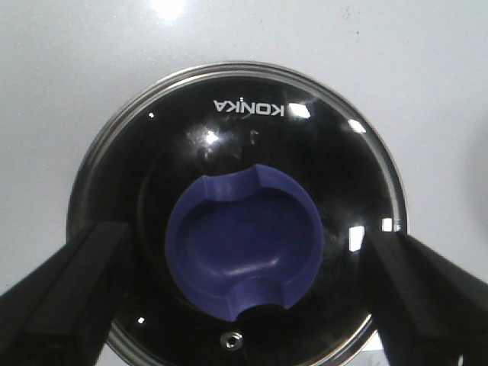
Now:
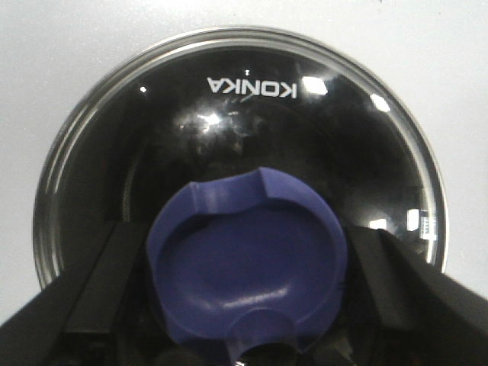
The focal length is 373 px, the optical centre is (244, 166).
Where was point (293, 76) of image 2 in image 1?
[282, 100]
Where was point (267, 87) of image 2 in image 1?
[260, 107]
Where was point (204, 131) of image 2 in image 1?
[211, 141]
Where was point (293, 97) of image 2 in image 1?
[282, 115]
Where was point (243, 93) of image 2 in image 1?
[242, 112]
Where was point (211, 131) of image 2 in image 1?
[216, 141]
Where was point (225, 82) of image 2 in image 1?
[227, 104]
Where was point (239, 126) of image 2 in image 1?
[238, 137]
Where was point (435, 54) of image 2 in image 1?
[402, 82]
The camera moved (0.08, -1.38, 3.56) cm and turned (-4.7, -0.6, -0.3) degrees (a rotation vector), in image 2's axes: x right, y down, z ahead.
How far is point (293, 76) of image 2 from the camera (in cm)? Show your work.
Same point in image 1: (282, 100)
Lens distortion: small
Corrected for the turn = (282, 100) rotated by (4.7, 0.6, 0.3) degrees = (287, 68)
Shift in y = 68 − 76 = -8 px, too small to triangulate
Depth ≈ 15.3 cm
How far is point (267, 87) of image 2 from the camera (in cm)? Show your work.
Same point in image 1: (260, 107)
Lens distortion: small
Corrected for the turn = (260, 107) rotated by (4.7, 0.6, 0.3) degrees = (265, 75)
Shift in y = 75 − 87 = -12 px
Pixels from centre = 75 − 166 = -91 px
Depth = (focal length × move down − pixels from centre × move ahead) / shift = (373 × (-1.38) − (-91) × 3.56) / (-12) = (-514.74 − (-323.96)) / (-12) = -190.78 / (-12) = 15.9 cm
